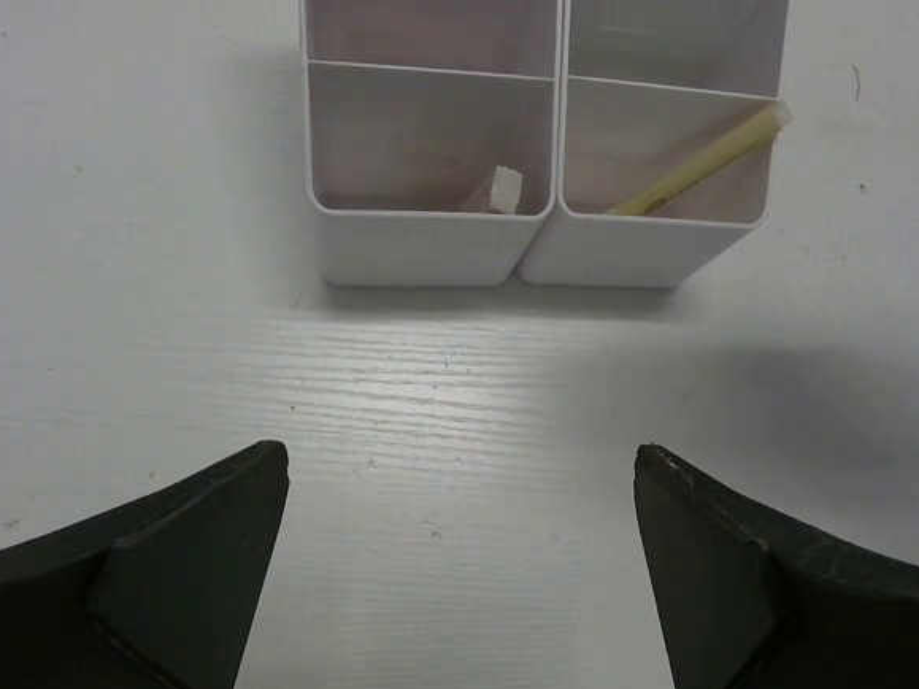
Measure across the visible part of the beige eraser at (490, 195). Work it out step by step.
True span ≈ 1.6 cm
Opposite edges: (490, 211), (492, 171)
Span in pixels = sqrt((492 - 490)^2 + (211 - 171)^2) = 40 px
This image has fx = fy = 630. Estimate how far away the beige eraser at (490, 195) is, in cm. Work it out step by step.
Distance from the camera = focal length * true span / span in pixels = 630 * 1.6 / 40 = 25.2 cm
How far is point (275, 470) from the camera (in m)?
0.143
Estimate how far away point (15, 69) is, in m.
0.292
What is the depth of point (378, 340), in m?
0.293
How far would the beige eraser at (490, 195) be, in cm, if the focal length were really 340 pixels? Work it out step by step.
Distance from the camera = focal length * true span / span in pixels = 340 * 1.6 / 40 = 13.6 cm
